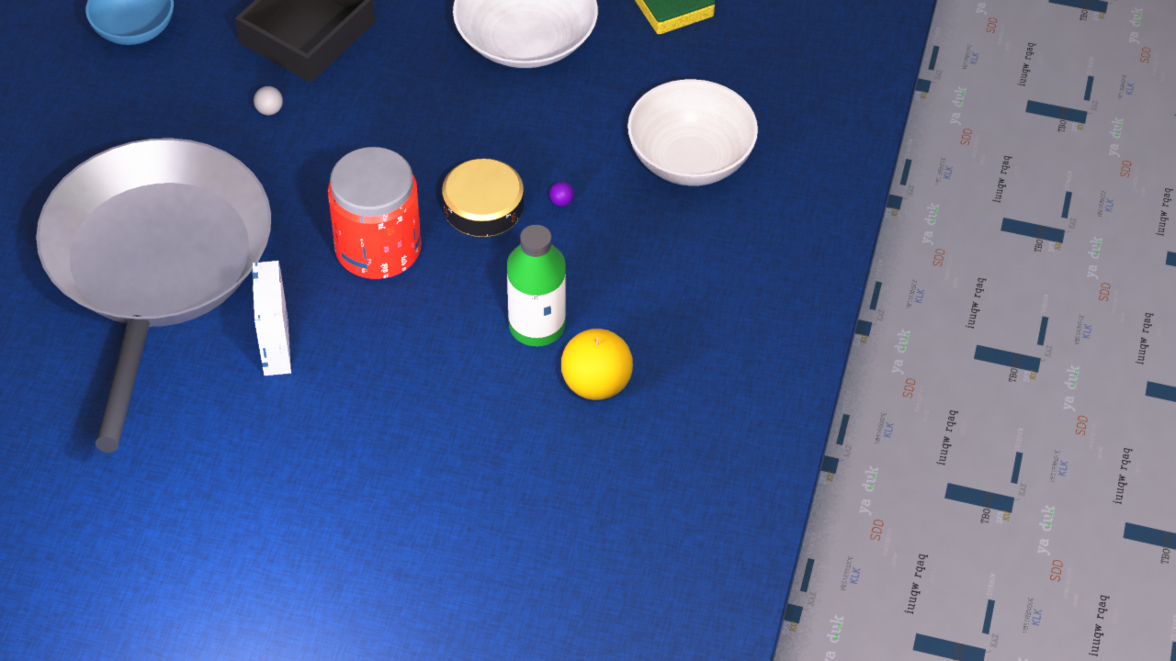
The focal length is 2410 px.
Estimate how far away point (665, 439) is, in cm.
237.9
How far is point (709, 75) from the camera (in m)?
2.670
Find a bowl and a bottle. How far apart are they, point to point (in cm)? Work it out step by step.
Bowl: pixel (525, 28), depth: about 270.5 cm
Bottle: pixel (536, 288), depth: about 236.9 cm
Gap in the image plane: about 29.8 cm
Depth gap = 270.5 - 236.9 = 33.6 cm
Distance = sqrt(gap in the image plane^2 + depth gap^2) = sqrt(29.8^2 + 33.6^2) = 44.9 cm
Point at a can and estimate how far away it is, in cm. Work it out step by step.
Location: (482, 197)
Edge pixels: (443, 197), (523, 197)
Size in pixels = 523 - 443 = 80 px
True size: about 8.3 cm
Depth = focal length * true size / size in pixels = 2410 * 8.3 / 80 = 250.0 cm
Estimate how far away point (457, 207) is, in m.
2.509
